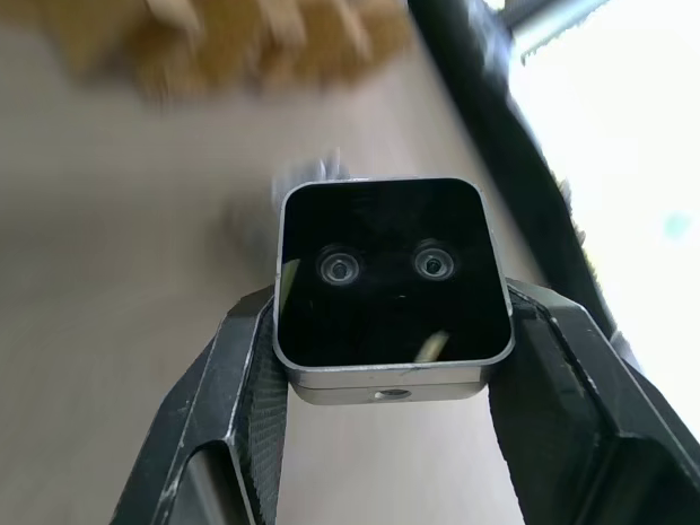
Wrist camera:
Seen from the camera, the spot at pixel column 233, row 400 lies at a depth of 60 millimeters.
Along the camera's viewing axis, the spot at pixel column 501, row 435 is 80 millimeters out.
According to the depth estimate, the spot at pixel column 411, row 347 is 78 millimeters from the camera.
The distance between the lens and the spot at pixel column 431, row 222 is 89 millimeters.
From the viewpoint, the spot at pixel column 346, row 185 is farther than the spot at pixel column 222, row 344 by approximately 22 millimeters.
